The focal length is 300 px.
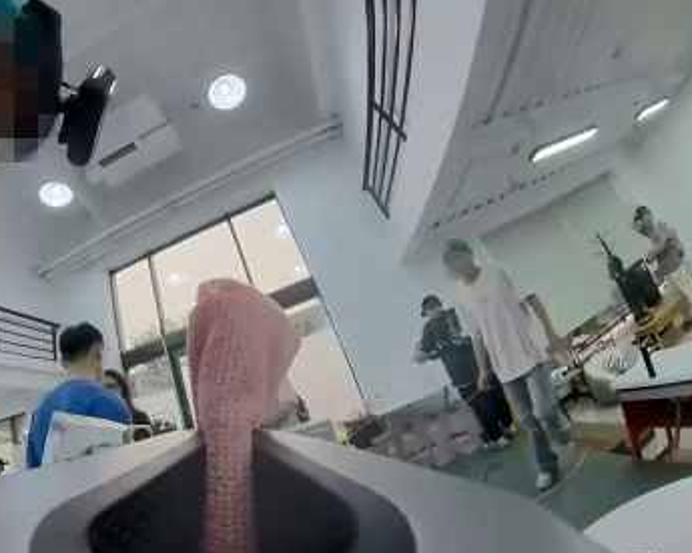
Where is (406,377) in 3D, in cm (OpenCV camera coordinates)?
(82.7, 130.6, 406.3)

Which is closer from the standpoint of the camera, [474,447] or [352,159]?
[474,447]

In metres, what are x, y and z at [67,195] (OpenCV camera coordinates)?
(-4.137, -1.346, 3.220)

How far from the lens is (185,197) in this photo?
4506mm

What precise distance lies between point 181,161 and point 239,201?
52.16 inches

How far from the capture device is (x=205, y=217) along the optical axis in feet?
16.17

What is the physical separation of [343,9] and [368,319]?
3855 mm

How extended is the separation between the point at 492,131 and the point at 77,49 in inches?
195.72

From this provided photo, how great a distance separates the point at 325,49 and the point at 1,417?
30.423 feet

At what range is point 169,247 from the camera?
4.86 m

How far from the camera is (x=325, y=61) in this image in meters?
3.84

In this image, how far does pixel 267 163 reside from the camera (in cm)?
483.7

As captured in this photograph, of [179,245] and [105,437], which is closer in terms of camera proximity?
[105,437]

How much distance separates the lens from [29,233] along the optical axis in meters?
3.72

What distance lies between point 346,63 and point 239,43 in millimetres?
1610

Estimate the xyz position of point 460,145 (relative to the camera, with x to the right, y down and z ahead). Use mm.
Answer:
(968, -1035, 2469)

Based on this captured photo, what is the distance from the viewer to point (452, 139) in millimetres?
2335

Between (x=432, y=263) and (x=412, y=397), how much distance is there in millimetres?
1893

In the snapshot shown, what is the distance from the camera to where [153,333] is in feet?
14.07

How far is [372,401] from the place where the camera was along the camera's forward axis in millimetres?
3747

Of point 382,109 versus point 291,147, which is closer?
point 382,109
